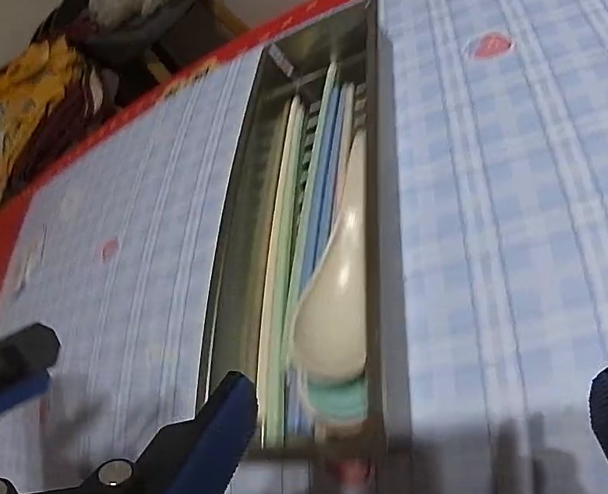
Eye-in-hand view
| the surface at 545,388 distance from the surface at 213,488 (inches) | 5.4 |
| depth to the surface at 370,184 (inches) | 8.4 |
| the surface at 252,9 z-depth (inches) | 46.6 |
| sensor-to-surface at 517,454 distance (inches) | 6.3 |
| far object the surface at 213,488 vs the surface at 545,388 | surface at 545,388 |
